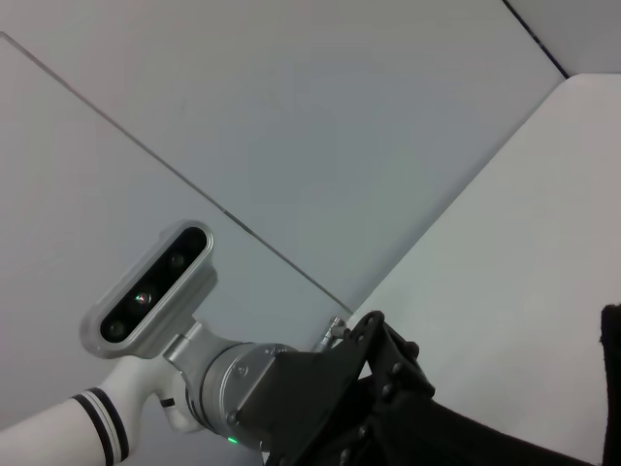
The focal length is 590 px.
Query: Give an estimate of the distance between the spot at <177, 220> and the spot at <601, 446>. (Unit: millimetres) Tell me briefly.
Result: It comes to 468 mm.
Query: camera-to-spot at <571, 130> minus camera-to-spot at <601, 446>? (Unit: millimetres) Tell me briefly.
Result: The spot at <571, 130> is 257 mm farther back.
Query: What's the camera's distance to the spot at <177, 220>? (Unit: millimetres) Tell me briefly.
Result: 666 mm from the camera.
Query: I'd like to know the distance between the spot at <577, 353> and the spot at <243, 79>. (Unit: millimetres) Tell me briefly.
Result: I'd say 425 mm.
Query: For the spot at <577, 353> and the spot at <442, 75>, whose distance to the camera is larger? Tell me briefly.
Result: The spot at <442, 75> is the more distant one.
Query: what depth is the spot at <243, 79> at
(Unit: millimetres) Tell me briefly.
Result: Around 640 mm.
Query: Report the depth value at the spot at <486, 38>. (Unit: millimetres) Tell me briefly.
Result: Its depth is about 695 mm.
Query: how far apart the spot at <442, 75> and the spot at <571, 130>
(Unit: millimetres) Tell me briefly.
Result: About 156 mm, straight-line.
